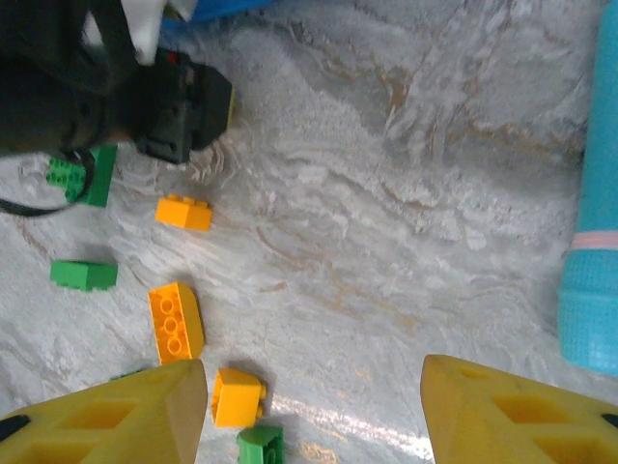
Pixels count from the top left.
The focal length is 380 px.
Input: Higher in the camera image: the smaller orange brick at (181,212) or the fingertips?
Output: The smaller orange brick at (181,212) is higher in the camera image.
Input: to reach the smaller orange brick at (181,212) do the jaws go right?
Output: no
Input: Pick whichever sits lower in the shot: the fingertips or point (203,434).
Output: Point (203,434) is lower in the shot.
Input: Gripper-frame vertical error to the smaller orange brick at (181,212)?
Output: Move the gripper 39mm down.
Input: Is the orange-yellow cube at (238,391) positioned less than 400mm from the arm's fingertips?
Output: yes
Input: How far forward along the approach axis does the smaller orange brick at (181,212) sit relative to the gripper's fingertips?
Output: Looks like 204mm.
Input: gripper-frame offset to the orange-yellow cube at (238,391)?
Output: Go 52mm left, 146mm down and 126mm forward.
